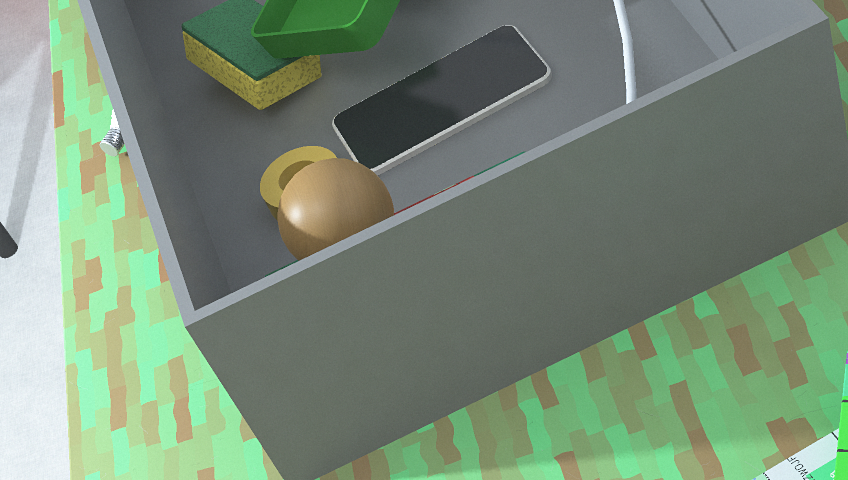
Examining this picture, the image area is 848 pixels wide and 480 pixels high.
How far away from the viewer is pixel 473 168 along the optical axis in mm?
1174

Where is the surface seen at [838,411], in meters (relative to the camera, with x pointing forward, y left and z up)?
(0.957, -0.241, -0.100)

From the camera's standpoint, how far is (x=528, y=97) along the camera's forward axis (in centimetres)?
120.6

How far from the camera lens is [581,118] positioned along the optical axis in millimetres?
1175

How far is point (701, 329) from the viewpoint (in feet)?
3.362

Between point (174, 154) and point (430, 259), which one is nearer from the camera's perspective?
point (430, 259)

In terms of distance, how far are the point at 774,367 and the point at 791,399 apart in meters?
0.026

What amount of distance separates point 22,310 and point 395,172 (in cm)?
114.7

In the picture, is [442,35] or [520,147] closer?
[520,147]

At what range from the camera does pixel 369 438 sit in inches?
40.51

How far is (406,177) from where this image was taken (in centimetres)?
118.8

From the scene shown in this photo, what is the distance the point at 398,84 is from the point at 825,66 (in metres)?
0.388

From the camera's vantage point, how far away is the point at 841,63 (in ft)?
3.737

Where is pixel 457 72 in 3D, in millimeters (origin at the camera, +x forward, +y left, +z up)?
(1234, -25, 125)

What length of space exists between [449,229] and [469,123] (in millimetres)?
277

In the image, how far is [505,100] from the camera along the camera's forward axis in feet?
3.939

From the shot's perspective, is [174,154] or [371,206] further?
[174,154]

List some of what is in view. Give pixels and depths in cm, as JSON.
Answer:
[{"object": "phone", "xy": [441, 99], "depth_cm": 122.0}, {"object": "ball", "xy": [330, 205], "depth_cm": 98.4}]
